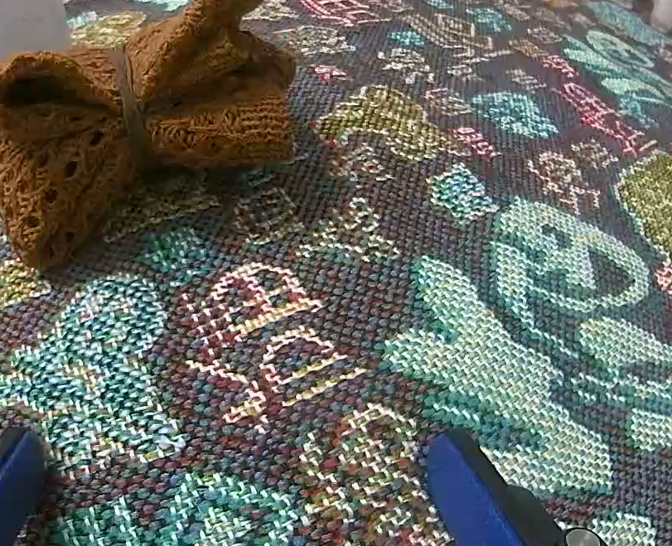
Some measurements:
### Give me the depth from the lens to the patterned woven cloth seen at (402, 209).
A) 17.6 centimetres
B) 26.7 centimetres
A) 17.6 centimetres

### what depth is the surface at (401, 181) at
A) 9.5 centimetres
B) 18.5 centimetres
B) 18.5 centimetres

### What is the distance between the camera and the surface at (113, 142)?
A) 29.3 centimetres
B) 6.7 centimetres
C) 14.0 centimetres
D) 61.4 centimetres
C) 14.0 centimetres

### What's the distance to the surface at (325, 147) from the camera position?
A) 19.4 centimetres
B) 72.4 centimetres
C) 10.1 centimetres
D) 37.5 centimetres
A) 19.4 centimetres

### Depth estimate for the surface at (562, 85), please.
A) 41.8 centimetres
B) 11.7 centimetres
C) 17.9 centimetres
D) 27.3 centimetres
D) 27.3 centimetres

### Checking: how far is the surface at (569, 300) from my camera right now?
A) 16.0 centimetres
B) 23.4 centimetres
A) 16.0 centimetres

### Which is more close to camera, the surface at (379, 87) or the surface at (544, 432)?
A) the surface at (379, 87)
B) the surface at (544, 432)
B) the surface at (544, 432)

